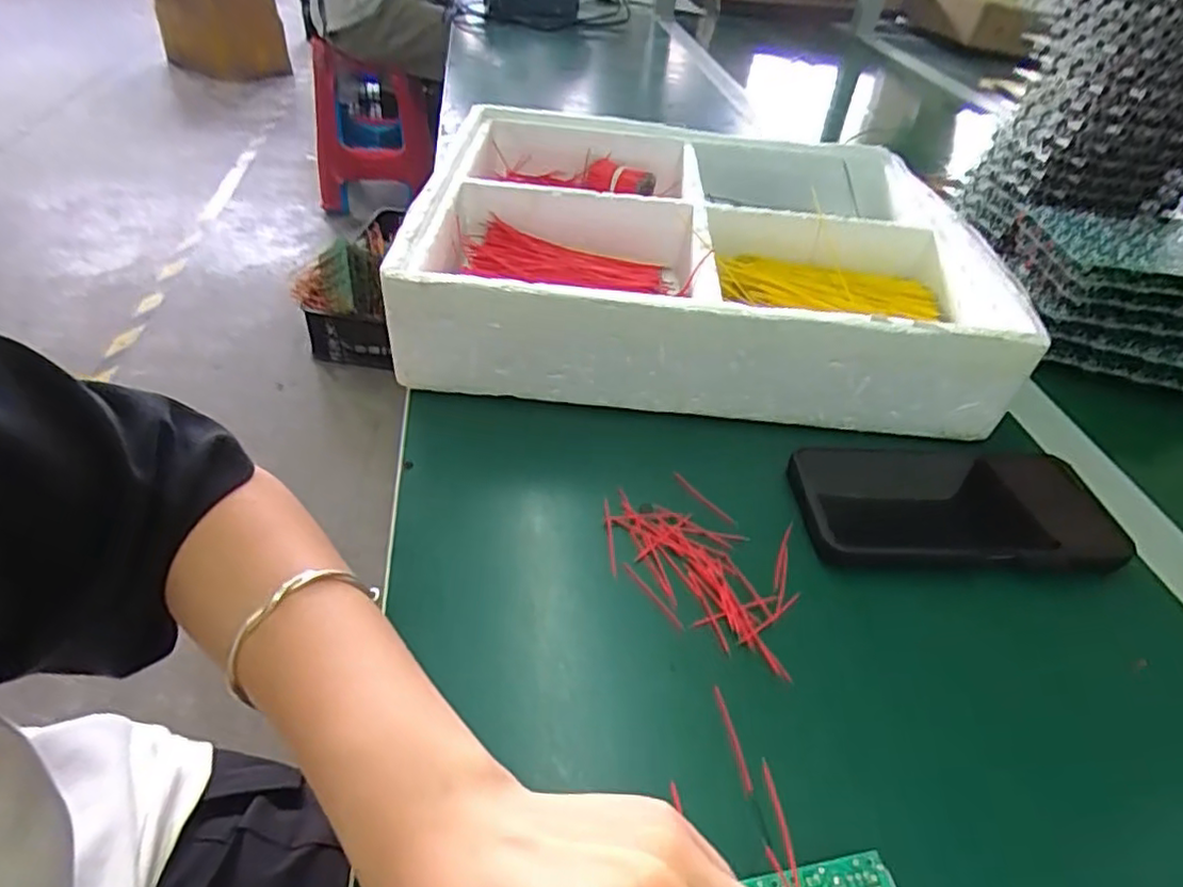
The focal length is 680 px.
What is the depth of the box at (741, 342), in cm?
51.0
